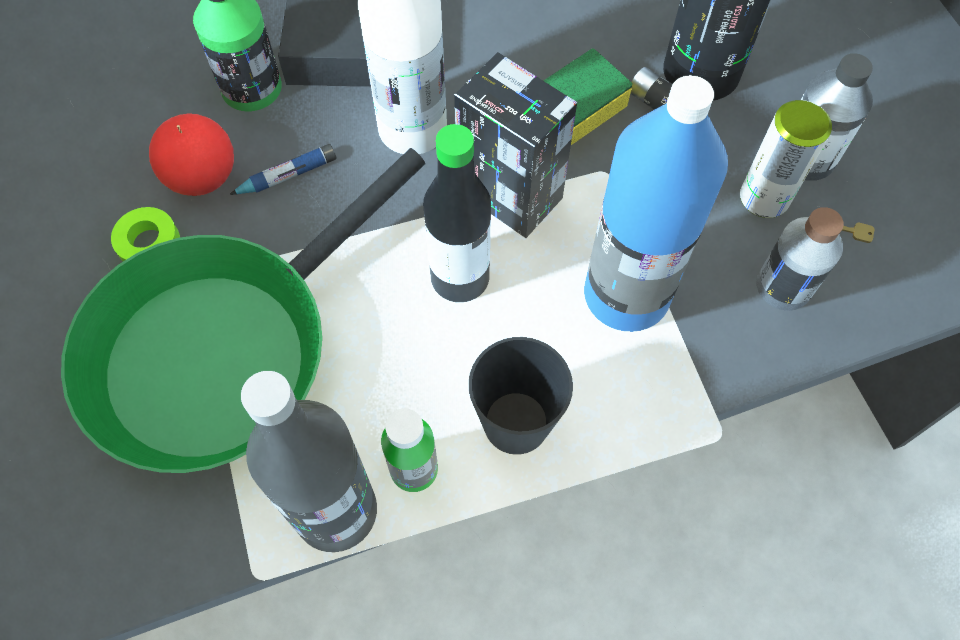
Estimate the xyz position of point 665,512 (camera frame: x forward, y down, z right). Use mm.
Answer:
(1466, 306, 295)

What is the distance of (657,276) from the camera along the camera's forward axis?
0.804 meters

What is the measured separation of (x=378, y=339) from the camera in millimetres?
906

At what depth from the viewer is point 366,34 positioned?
854mm

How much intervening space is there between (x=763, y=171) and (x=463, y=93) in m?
0.308

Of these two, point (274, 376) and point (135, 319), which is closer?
point (274, 376)

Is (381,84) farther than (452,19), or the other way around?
(452,19)

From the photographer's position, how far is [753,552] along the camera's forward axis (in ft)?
4.724

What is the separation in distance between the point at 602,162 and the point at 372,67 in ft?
0.880

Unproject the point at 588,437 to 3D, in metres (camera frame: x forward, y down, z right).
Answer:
(0.864, 0.110, 0.102)

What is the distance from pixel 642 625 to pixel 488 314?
27.88 inches

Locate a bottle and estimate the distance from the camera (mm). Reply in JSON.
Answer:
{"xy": [801, 259], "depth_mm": 841}

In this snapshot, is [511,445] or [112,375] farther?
[112,375]

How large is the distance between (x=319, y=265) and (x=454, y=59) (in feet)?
0.984

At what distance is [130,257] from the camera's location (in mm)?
893

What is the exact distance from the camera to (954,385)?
1.302m

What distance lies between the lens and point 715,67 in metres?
0.979

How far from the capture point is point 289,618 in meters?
1.397
